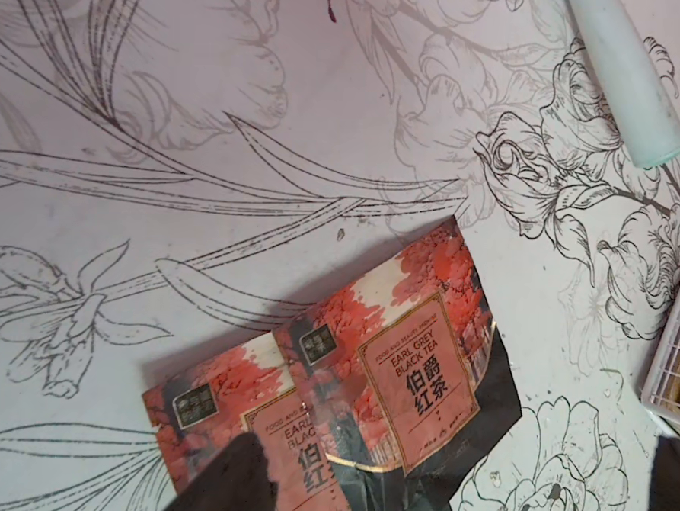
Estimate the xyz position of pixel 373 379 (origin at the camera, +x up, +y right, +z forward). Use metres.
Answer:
(-0.038, 0.013, 0.182)

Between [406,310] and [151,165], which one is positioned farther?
[406,310]

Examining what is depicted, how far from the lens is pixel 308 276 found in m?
0.180

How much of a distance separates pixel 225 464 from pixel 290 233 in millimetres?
87

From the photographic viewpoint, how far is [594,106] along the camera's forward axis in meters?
0.219

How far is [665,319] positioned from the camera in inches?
9.82

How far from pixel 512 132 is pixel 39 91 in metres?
0.156

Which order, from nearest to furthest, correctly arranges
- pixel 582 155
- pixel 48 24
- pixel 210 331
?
1. pixel 48 24
2. pixel 210 331
3. pixel 582 155

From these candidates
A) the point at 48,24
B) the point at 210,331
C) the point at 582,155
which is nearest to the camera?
the point at 48,24

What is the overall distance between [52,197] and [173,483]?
0.261 ft

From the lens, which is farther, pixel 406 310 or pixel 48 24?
pixel 406 310

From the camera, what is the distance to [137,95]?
0.157m

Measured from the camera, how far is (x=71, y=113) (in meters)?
0.153

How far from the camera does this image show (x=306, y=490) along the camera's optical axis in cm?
18.0

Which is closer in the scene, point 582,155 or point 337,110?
point 337,110

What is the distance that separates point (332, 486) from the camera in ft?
0.600

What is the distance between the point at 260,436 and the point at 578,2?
0.646 ft

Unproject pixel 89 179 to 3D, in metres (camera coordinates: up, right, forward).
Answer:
(0.021, -0.064, 0.156)

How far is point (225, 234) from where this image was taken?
16.9cm

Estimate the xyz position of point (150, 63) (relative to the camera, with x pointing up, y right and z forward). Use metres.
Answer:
(0.052, -0.052, 0.157)

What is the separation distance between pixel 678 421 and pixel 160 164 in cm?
23.5

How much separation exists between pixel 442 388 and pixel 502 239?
0.060 metres

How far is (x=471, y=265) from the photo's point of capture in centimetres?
19.8
